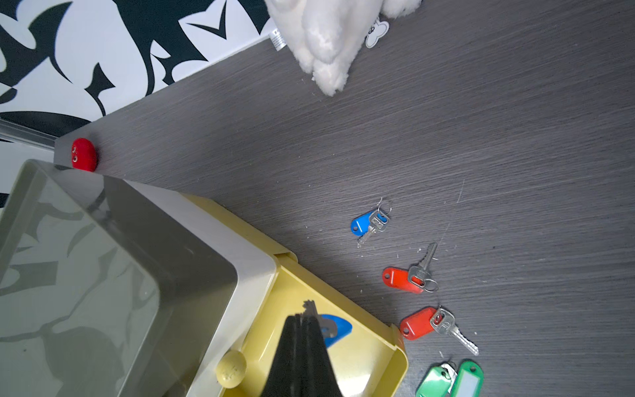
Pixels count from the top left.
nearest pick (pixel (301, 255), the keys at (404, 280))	keys at (404, 280)
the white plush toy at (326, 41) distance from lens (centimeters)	25.5
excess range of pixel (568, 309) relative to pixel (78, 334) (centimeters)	7.3
